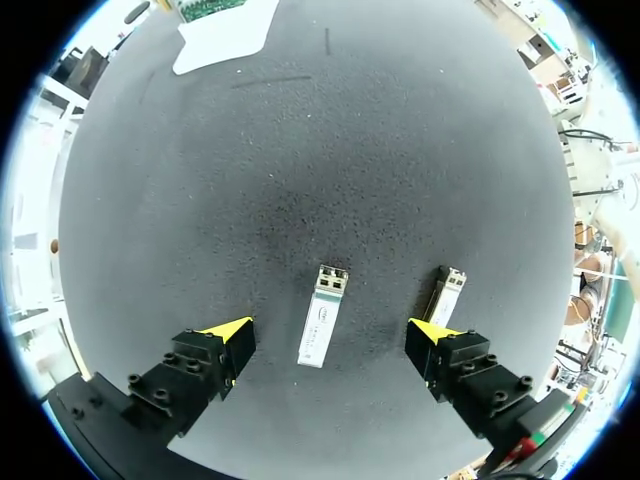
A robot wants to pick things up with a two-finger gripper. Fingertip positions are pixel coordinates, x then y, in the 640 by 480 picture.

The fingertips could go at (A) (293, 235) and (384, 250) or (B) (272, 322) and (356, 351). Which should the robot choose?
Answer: B

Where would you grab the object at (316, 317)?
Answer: [[285, 312], [353, 326]]

